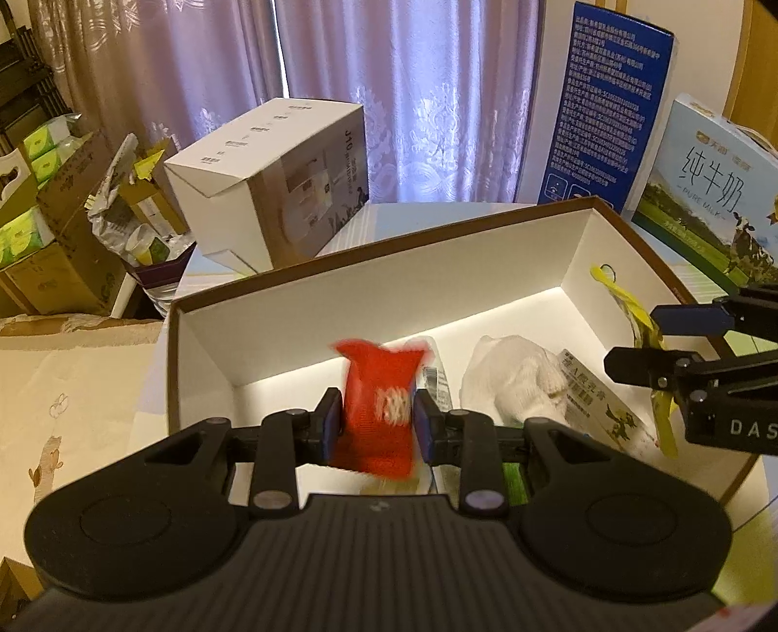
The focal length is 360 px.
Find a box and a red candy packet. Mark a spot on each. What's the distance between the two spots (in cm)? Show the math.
Box: pixel (266, 189), depth ≈ 27.9 cm
Red candy packet: pixel (377, 440), depth ≈ 14.1 cm
Offset across the image ≈ 17.8 cm
Depth offset = 27.9 - 14.1 = 13.8 cm
Total distance = √(offset across the image² + depth offset²) = √(17.8² + 13.8²) = 22.5 cm
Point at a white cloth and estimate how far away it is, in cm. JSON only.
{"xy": [514, 380], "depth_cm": 21.6}
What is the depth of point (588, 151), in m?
0.274
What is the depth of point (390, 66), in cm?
98.9
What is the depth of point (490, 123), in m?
1.115
